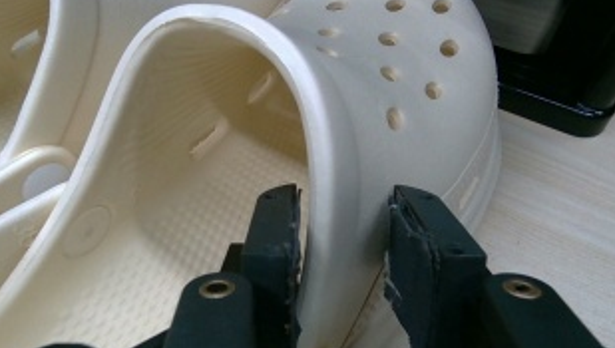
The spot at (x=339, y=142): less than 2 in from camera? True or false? false
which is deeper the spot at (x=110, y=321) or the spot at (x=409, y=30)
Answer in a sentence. That's the spot at (x=409, y=30).
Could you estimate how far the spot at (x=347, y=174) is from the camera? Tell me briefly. About 3.5 in.
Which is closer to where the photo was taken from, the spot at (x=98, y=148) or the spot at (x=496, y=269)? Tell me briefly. The spot at (x=98, y=148), by the look of it.
